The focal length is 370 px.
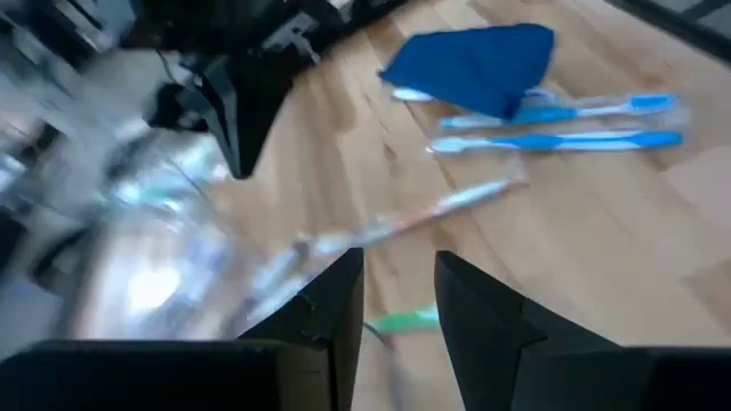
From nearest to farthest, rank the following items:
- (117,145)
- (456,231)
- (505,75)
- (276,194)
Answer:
(456,231) < (505,75) < (276,194) < (117,145)

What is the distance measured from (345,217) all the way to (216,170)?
25.7 centimetres

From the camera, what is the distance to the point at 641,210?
0.831 feet

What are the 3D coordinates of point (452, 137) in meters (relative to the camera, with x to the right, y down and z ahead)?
(0.083, -0.070, 0.362)

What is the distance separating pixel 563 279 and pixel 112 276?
54.5 centimetres

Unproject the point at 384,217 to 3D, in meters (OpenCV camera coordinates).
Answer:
(0.015, 0.008, 0.350)

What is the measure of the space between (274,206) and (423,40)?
282mm

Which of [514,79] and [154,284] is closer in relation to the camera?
[514,79]

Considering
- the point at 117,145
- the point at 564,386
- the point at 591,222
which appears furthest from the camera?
the point at 117,145

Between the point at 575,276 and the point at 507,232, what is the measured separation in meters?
0.057

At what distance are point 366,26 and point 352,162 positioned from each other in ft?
0.909

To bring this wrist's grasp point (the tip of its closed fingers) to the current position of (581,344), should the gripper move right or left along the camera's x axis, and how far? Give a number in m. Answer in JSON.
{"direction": "right", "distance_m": 0.023}

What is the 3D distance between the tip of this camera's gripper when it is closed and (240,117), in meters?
0.200

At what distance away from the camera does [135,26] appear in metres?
0.226

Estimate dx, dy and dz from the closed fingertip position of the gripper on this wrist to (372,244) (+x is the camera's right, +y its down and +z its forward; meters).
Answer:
(-0.006, 0.014, 0.229)

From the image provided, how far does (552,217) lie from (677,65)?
170 mm

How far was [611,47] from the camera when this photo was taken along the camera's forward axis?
340 mm

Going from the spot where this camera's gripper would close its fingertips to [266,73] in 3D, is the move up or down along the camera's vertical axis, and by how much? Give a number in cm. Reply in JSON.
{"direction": "up", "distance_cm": 11.7}

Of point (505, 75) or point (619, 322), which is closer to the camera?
point (619, 322)

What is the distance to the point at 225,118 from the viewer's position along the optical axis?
0.270 m

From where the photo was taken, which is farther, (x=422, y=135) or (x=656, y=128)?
(x=422, y=135)

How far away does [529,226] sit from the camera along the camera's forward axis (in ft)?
0.929

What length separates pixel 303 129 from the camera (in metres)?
0.491

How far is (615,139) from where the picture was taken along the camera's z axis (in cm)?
28.2

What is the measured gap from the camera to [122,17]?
231 millimetres

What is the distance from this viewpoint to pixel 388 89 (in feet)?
1.494

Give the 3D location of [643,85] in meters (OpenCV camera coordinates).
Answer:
(0.230, -0.103, 0.305)
